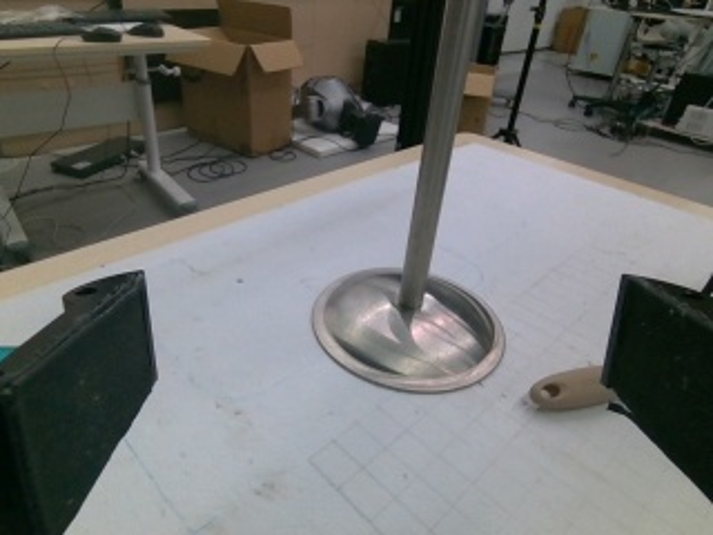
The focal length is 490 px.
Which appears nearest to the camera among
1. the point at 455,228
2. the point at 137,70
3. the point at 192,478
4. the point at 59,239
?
the point at 192,478

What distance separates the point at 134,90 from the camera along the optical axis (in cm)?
175.0

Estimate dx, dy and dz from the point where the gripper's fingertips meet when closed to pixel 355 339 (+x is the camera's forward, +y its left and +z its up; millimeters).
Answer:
(246, 5, -46)

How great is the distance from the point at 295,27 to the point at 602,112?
2226 millimetres

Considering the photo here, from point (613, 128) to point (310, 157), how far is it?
6.860 feet

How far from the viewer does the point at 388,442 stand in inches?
11.43

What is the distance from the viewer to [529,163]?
735 millimetres

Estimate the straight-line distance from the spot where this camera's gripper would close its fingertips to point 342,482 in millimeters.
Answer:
187

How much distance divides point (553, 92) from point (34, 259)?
3.87 m

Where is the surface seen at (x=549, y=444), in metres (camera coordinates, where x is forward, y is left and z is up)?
(0.300, -0.117, -0.108)

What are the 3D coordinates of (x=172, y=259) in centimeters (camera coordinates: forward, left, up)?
(43.3, 16.8, 0.7)

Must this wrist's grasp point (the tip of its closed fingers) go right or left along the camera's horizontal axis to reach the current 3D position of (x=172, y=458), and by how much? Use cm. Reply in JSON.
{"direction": "left", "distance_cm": 10.7}

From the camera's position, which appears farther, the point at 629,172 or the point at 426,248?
the point at 629,172

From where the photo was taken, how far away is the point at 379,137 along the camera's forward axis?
8.560 ft

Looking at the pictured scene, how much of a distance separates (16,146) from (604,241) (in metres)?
2.35

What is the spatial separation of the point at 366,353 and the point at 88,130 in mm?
2311

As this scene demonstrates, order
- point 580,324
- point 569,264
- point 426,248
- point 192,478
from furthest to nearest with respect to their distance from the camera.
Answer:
point 569,264
point 580,324
point 426,248
point 192,478

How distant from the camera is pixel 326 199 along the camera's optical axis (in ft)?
1.86

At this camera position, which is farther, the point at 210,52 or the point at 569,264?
the point at 210,52

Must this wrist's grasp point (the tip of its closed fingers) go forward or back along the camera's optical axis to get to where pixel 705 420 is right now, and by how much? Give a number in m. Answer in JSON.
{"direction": "back", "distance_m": 0.042}

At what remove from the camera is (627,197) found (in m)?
0.65

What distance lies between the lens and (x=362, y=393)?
0.32m

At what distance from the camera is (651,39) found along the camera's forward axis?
11.822ft

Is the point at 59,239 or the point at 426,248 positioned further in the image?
the point at 59,239

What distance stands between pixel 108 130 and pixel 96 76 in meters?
0.40

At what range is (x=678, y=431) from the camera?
0.08 m

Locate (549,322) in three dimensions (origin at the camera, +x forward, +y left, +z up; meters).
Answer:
(0.405, -0.157, -0.045)
